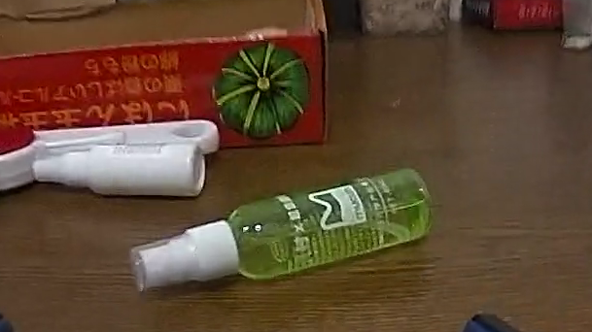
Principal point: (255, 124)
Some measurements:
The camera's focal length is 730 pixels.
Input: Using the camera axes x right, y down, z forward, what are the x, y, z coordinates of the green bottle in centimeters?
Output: (2.4, 3.3, 29.2)
